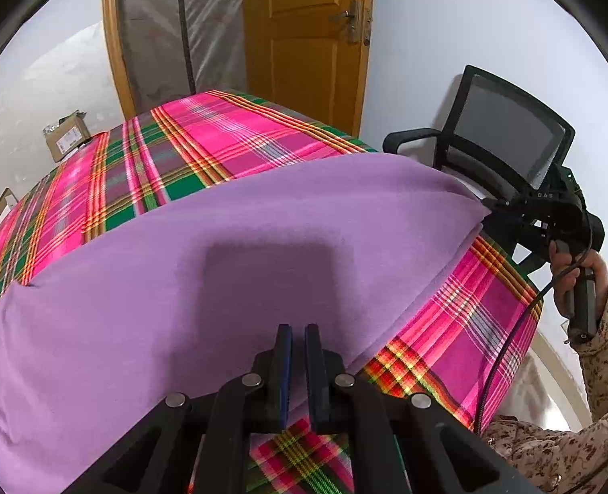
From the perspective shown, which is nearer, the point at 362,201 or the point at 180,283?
the point at 180,283

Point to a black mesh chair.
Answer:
[507, 133]

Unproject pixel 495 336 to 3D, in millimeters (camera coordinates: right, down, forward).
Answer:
(138, 61, 128)

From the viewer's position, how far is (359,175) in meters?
0.196

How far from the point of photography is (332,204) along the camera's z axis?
0.591 ft

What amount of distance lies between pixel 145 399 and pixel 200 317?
58 millimetres

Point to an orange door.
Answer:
[303, 53]

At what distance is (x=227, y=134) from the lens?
30.4cm

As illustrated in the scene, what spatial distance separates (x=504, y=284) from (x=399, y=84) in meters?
1.010

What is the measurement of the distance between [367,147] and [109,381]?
1.073ft

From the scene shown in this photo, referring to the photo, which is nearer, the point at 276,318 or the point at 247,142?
the point at 276,318

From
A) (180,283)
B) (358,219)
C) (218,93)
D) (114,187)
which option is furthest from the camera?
(218,93)

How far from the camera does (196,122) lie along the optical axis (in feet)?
1.157

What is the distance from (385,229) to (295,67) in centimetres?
115.9

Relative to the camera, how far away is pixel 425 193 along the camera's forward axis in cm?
19.5

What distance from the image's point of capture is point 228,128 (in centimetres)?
32.0

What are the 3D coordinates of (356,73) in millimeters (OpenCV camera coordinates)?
(187, -625, 708)

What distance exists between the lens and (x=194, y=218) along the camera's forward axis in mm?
155

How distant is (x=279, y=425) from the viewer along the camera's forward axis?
0.058 meters
